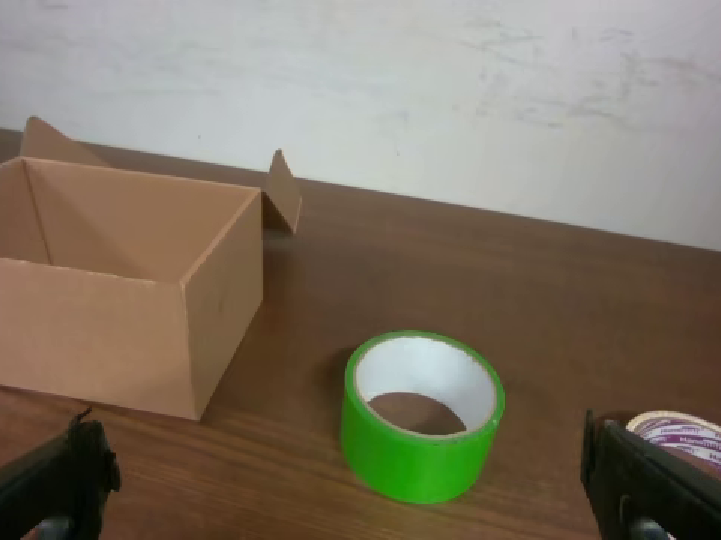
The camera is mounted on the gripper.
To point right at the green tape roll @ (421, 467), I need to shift 35 mm to the right and 124 mm down.
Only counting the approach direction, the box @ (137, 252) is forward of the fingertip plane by 298 mm.
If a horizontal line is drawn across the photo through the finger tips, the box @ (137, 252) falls above it.
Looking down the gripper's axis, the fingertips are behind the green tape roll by 111 mm.
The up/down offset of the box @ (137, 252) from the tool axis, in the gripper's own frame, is 84 mm down.
